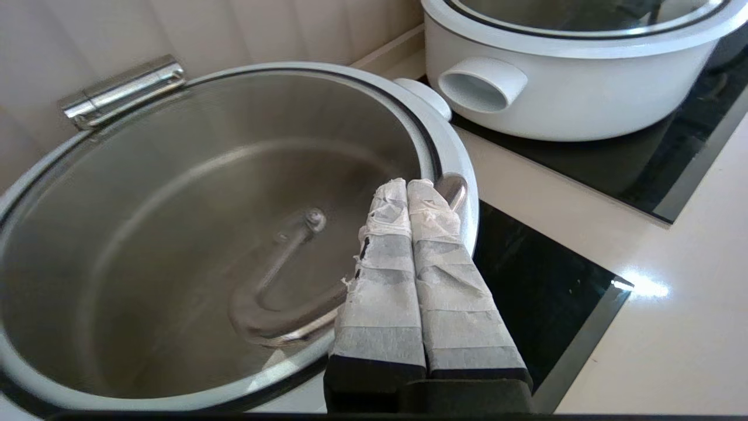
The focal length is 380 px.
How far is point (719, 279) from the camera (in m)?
0.313
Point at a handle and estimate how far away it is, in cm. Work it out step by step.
Pixel: (466, 88)
Opposite edges: (438, 79), (522, 90)
Span in pixels = sqrt((522 - 438)^2 + (90 - 79)^2) = 85 px
True span: about 8.6 cm
Depth = focal length * true span / span in pixels = 380 * 8.6 / 85 = 38.4 cm
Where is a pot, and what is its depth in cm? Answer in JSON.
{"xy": [564, 71], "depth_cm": 35.2}
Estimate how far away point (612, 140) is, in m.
0.424
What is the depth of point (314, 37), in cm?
50.2
